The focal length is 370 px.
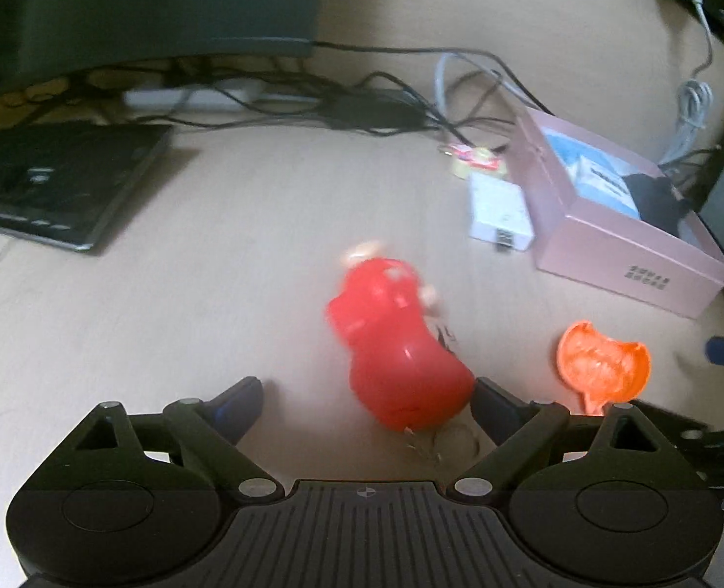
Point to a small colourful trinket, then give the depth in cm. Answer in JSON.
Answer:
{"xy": [472, 158], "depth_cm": 30.5}

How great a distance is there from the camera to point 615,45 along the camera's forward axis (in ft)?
0.93

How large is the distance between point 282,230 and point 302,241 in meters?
0.02

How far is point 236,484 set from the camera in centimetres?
6.2

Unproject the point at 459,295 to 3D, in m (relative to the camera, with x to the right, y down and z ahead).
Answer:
(0.059, 0.001, 0.216)

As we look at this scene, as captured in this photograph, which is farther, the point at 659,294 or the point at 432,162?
the point at 432,162

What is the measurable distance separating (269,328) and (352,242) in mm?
82

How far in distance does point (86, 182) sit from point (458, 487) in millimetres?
275

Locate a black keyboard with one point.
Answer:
(55, 181)

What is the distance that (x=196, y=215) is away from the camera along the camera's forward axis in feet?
0.77

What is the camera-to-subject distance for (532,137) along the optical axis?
0.918 ft

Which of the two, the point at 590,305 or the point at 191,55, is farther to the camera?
the point at 191,55

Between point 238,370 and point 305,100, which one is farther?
point 305,100

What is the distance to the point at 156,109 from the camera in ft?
1.14

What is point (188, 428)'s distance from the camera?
3.11 inches

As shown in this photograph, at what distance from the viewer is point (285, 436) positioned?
0.15m

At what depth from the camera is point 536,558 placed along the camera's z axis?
4.1cm

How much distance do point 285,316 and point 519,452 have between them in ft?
0.47

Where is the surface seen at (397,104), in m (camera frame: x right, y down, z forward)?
(0.037, -0.195, 0.342)
